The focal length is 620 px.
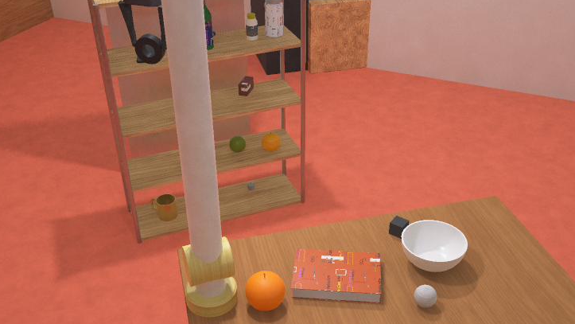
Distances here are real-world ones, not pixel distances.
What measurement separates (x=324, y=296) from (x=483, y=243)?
39.6 centimetres

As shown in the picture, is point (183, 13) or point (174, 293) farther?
point (174, 293)

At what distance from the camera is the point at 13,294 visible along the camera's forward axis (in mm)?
2187

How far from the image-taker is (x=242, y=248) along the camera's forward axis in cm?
136.9

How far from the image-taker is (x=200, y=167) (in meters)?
1.023

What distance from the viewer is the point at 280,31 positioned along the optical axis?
7.460 feet

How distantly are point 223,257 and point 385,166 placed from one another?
1794 millimetres

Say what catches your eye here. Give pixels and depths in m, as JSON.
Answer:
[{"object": "book", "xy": [336, 275], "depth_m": 1.256}, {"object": "ball", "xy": [425, 296], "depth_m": 1.190}, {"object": "bowl", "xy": [433, 245], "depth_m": 1.356}]

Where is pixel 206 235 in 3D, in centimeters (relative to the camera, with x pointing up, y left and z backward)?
(-13.1, 14.5, -110.8)

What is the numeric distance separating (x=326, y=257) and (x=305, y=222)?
1209 millimetres

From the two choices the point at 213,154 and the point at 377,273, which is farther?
the point at 377,273

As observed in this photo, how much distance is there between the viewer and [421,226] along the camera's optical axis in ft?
4.447

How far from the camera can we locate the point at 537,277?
4.208 feet

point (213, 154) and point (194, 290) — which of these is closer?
point (213, 154)

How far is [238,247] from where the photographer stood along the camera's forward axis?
1.372 metres

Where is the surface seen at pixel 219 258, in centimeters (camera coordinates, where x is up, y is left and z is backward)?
(-17.9, 12.7, -115.3)

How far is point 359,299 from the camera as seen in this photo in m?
1.228

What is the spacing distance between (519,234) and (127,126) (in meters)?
1.393
